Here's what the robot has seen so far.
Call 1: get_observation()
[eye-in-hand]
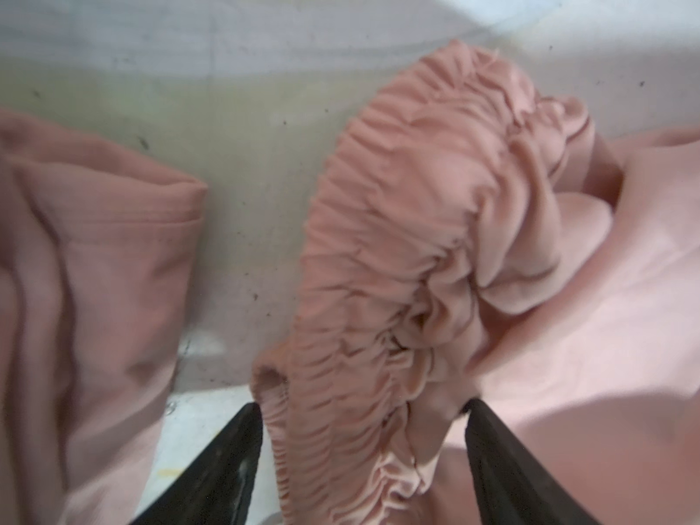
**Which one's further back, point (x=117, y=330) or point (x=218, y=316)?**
Point (x=218, y=316).

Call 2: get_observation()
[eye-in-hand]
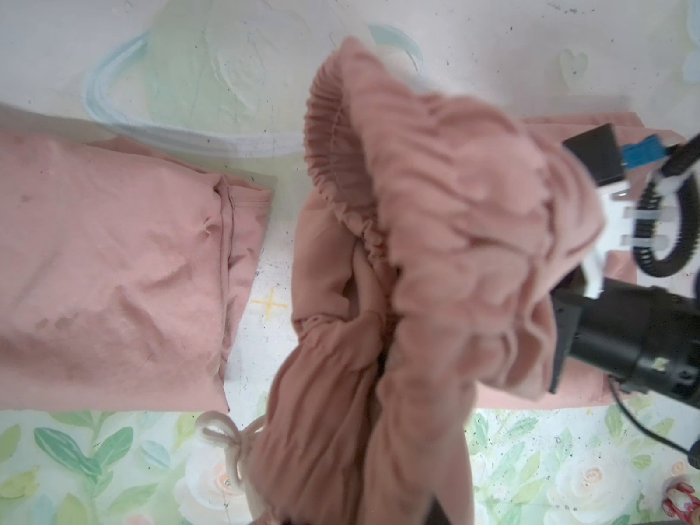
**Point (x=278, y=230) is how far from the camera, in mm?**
Approx. 272 millimeters.

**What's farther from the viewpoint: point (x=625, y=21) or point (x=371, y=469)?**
Point (x=625, y=21).

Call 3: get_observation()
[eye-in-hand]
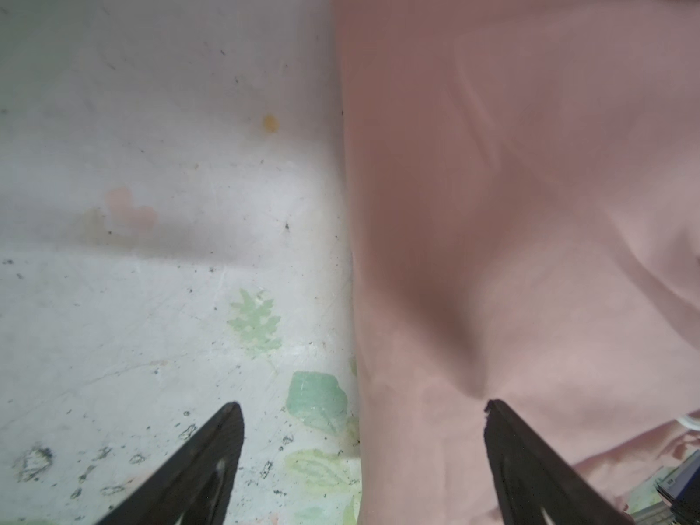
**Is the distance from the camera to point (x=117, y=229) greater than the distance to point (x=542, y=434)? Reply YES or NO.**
NO.

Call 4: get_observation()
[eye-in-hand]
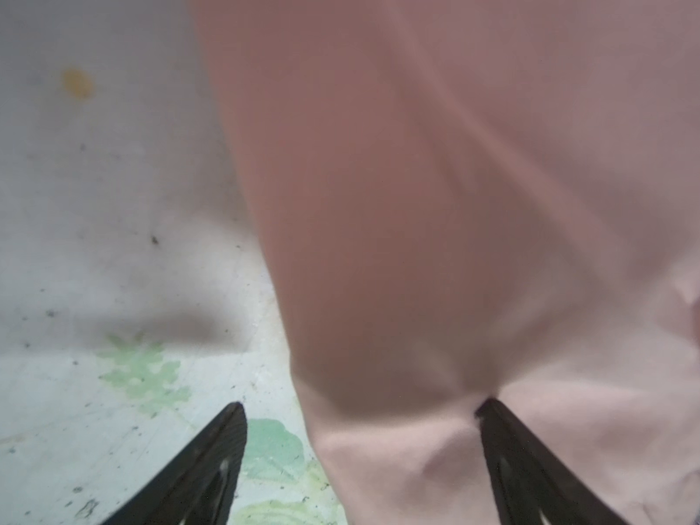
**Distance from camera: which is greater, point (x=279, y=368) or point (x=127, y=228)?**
Point (x=279, y=368).

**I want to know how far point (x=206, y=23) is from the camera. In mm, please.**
Approx. 74 millimeters.

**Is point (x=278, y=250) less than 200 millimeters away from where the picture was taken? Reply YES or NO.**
YES.

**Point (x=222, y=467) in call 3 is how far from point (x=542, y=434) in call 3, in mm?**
Approx. 180 millimeters.

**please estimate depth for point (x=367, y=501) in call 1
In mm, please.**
Approx. 86 millimeters.

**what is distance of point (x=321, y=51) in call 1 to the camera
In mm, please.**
Approx. 91 millimeters.

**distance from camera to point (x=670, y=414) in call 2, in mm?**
Approx. 388 millimeters.

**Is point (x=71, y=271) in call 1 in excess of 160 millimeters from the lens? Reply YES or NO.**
NO.

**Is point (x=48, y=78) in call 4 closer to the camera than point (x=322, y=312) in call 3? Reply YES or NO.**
YES.

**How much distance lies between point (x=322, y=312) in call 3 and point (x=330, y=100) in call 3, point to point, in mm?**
Approx. 91 millimeters.

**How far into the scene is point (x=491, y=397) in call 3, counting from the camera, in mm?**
Approx. 162 millimeters.

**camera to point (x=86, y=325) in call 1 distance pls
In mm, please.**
Approx. 78 millimeters.

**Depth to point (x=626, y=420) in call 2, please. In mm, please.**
Approx. 378 millimeters.

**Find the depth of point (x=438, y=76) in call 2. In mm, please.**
Approx. 267 millimeters.

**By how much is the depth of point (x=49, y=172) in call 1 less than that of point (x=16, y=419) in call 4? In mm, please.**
36 millimeters.

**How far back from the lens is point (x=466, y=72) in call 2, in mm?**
Approx. 269 millimeters.

